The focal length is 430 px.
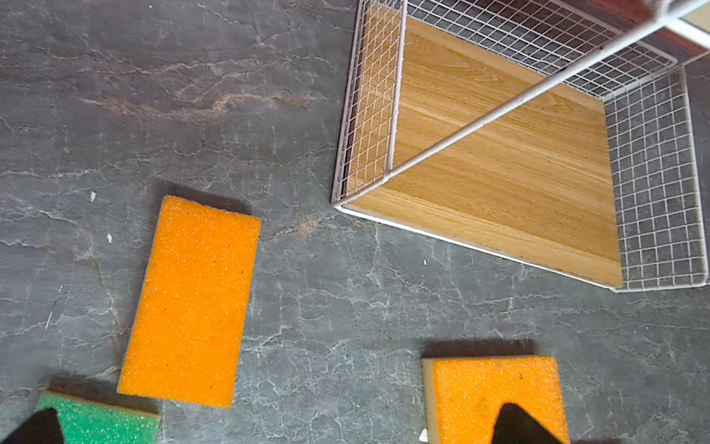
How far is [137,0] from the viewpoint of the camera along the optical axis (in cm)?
30.9

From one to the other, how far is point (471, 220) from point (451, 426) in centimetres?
15.3

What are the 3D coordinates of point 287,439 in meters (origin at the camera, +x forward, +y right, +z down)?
(0.306, -0.049, 0.137)

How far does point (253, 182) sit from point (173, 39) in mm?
125

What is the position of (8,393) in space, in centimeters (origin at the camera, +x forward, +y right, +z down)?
(23.1, -20.2, 9.4)

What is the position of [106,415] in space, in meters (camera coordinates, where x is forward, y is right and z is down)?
(0.239, -0.144, 0.104)

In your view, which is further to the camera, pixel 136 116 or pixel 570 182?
pixel 570 182

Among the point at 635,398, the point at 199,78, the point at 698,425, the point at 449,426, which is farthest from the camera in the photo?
the point at 698,425

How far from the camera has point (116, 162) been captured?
0.28 meters

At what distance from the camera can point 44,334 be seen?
0.804ft

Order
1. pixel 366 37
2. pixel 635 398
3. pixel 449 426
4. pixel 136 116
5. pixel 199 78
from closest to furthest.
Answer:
pixel 136 116 < pixel 199 78 < pixel 449 426 < pixel 366 37 < pixel 635 398

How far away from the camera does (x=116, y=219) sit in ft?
0.91

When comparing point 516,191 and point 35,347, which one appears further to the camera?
point 516,191

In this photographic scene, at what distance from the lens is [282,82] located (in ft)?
1.17

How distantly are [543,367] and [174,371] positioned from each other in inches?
11.44

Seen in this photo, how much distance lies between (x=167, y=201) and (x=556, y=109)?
0.40 metres

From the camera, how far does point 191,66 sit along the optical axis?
0.32 m

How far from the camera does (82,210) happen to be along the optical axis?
0.873 ft

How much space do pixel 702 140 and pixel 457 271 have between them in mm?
416

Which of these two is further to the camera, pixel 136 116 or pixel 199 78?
pixel 199 78

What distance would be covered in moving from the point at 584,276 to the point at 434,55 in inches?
9.22

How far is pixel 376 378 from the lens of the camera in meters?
0.35

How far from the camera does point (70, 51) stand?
10.95 inches
